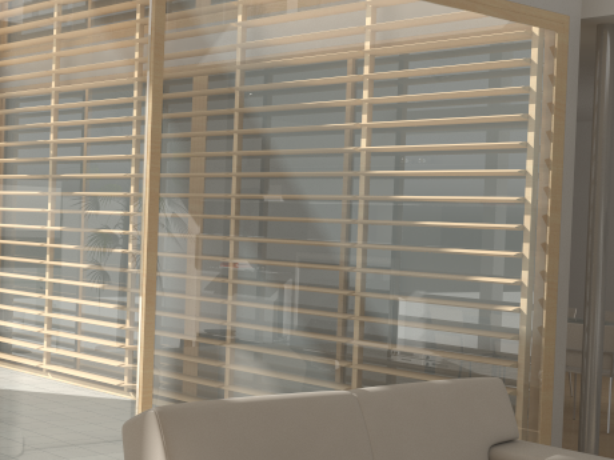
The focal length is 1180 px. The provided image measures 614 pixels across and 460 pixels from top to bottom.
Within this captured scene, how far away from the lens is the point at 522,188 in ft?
20.8

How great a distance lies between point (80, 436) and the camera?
472 cm

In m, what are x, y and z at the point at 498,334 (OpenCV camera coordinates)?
(1.02, 0.56, 6.26)

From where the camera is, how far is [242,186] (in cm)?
516

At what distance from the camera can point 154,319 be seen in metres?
4.89

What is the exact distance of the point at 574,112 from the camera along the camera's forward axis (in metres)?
6.61

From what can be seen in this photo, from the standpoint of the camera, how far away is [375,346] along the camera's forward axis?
569 cm

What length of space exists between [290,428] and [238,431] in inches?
9.0

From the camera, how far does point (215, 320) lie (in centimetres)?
509

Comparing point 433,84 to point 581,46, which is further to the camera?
point 581,46

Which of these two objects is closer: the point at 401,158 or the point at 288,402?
the point at 288,402

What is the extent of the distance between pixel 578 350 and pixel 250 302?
14.2 feet

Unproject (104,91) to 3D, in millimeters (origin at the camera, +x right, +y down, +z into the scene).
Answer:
(-793, -546, 4756)

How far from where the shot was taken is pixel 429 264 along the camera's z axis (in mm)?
5907

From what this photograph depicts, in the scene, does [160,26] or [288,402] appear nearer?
[288,402]

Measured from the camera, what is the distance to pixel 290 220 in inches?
210

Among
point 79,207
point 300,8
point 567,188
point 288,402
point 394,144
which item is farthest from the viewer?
point 567,188

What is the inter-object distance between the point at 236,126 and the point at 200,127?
0.60ft

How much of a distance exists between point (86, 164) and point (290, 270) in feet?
3.60

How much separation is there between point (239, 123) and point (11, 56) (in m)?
1.04

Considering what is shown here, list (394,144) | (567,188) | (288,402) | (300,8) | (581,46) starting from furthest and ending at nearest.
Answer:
(581,46), (567,188), (394,144), (300,8), (288,402)

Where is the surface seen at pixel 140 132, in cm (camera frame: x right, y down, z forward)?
(-67, -39, 486)

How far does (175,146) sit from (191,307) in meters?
0.68
